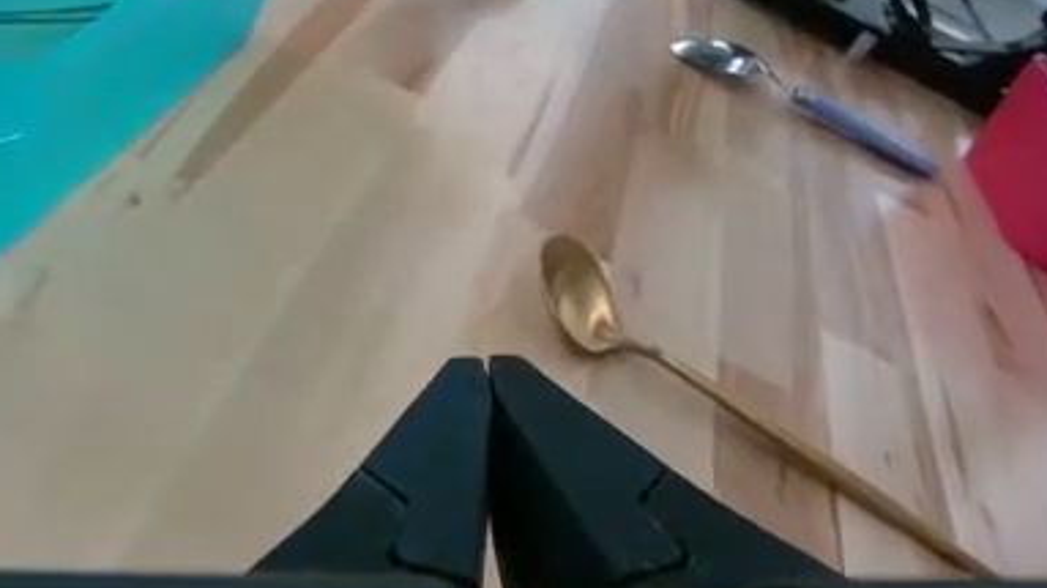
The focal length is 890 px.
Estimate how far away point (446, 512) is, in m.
0.066
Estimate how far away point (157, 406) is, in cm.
21.0
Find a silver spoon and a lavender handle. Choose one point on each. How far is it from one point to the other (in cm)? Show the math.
Silver spoon: at (720, 58), depth: about 48.7 cm
Lavender handle: at (818, 105), depth: about 49.6 cm
Offset across the image: about 6.3 cm
Depth offset = 49.6 - 48.7 = 0.9 cm
Straight-line distance = sqrt(offset across the image^2 + depth offset^2) = sqrt(6.3^2 + 0.9^2) = 6.4 cm
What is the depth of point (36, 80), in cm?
18.7
